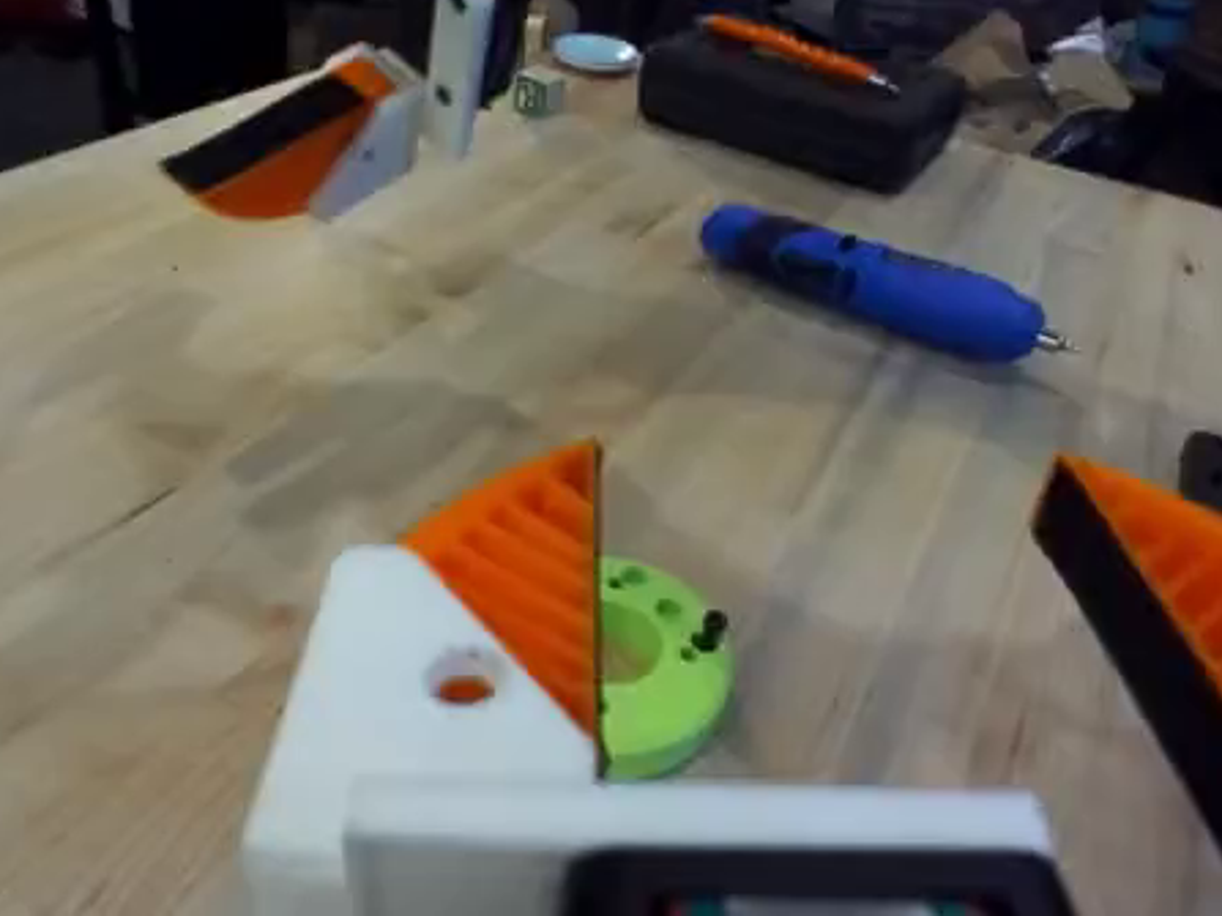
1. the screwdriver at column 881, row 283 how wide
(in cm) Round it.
5cm.
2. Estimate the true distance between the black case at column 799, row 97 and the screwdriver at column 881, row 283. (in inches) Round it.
10in.
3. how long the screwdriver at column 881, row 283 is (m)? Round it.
0.23m.
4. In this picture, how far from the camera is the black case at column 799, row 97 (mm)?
748mm.
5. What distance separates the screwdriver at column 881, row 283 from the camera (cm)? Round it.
57cm.
